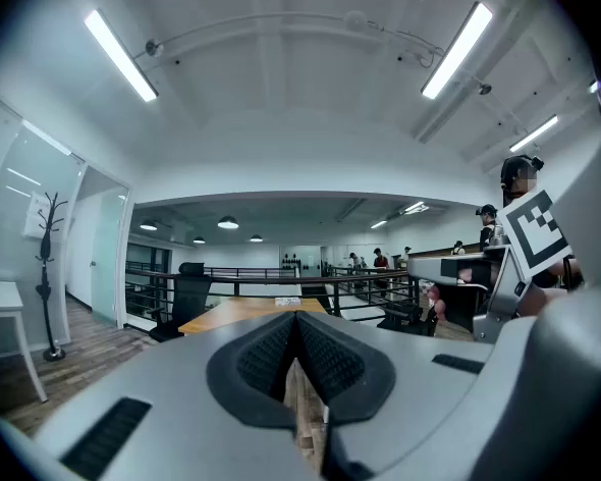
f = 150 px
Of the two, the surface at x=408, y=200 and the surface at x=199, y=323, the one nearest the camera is the surface at x=199, y=323.
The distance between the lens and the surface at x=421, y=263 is 18 centimetres.
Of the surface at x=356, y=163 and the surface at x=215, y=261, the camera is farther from the surface at x=215, y=261.
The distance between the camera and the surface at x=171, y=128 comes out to 226 centimetres.
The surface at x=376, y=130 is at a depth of 268 centimetres.
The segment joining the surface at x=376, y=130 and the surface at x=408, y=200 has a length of 163 centimetres.
